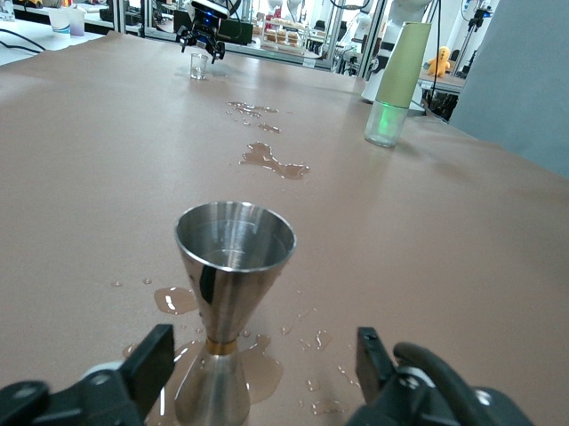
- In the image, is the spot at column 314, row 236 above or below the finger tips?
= above
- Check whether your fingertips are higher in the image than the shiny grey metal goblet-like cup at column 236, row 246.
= no
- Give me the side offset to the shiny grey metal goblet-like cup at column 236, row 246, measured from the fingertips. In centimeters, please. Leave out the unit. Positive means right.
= -1.3
